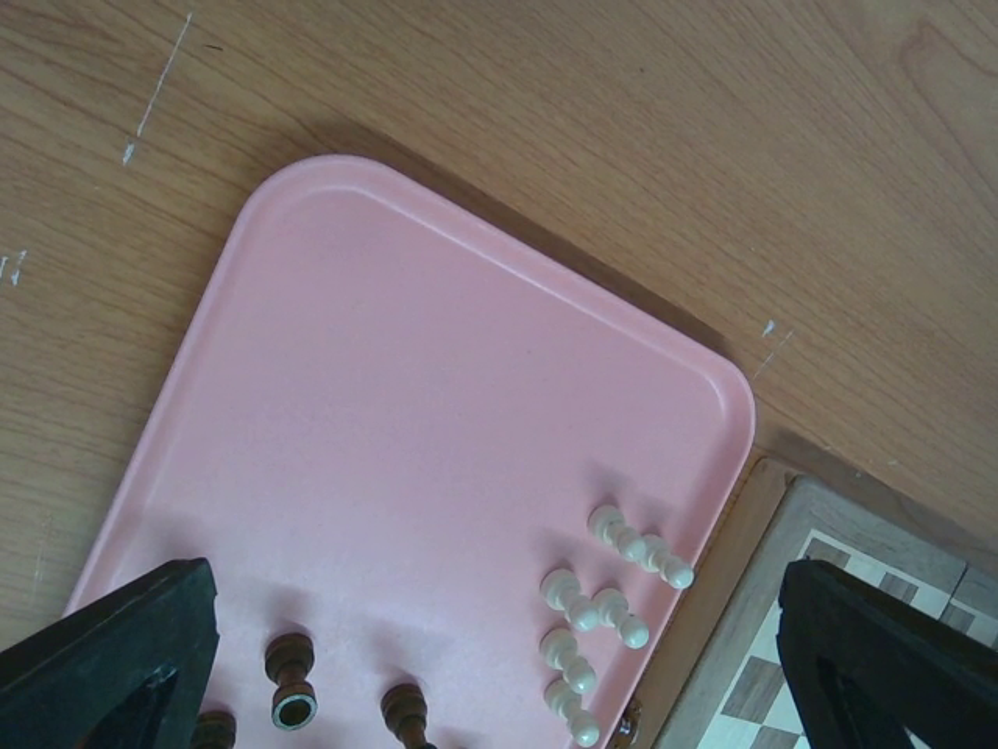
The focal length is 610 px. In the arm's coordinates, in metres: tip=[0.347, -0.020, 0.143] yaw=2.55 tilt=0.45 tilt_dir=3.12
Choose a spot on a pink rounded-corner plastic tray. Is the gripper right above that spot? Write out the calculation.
Pink rounded-corner plastic tray: pixel (403, 404)
Spot straight below the gripper: (360, 411)
Offset right in the picture ~ 0.015 m
Offset up in the picture ~ 0.001 m
Picture right, in the arm's axes = (cos(yaw), sin(yaw)) = (cos(2.55), sin(2.55)) = (-0.830, 0.558)
Picture up, in the arm's axes = (-sin(yaw), cos(yaw)) = (-0.558, -0.830)
Move = offset right * picture right + offset up * picture up = 0.015 * (-0.830, 0.558) + 0.001 * (-0.558, -0.830) = (-0.013, 0.008) m
Target = tip + move = (0.347, -0.020) + (-0.013, 0.008) = (0.334, -0.012) m
Distance to move = sqrt((-0.013)**2 + 0.008**2) = 0.015 m
Lined up (within 0.02 m)? 0.015 < 0.02, so yes
